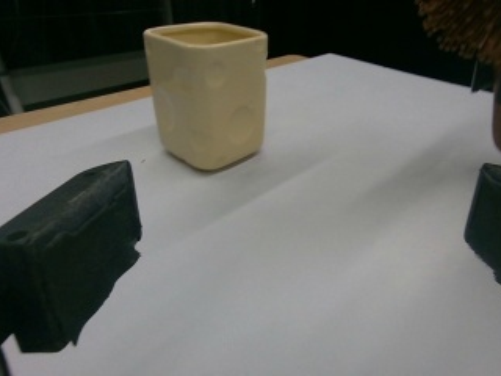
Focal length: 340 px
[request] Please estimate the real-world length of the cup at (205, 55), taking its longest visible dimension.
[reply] roughly 13.8cm
